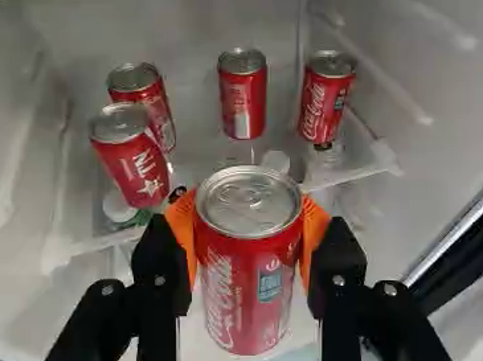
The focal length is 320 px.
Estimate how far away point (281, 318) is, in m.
0.181
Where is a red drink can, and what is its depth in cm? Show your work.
Position in the image: (241, 65)
Edge pixels: (242, 49), (242, 139)
Span in pixels = 139 - 49 = 90 px
True span ~ 11.6 cm
Depth = focal length * true span / span in pixels = 320 * 11.6 / 90 = 41.2 cm
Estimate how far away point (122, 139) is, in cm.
27.7
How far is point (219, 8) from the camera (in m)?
0.451
